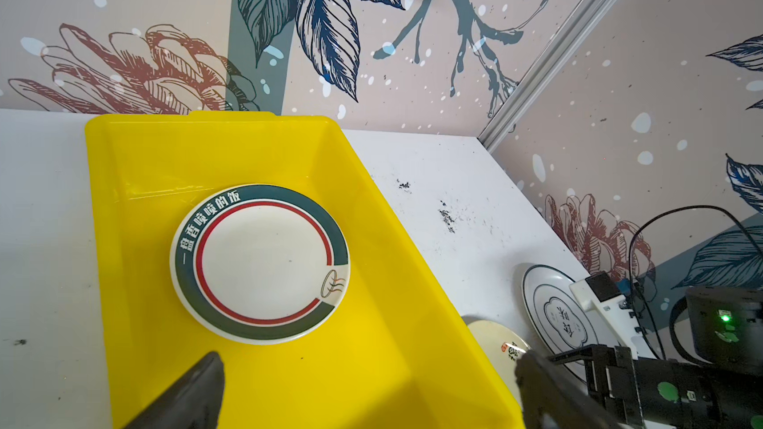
My fingers reach the yellow bin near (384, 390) once I move two centimetres to the right, twenty-one centimetres down and twelve centimetres forward.
Right now, the teal-red rimmed plate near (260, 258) is twenty-five centimetres from the gripper tips.
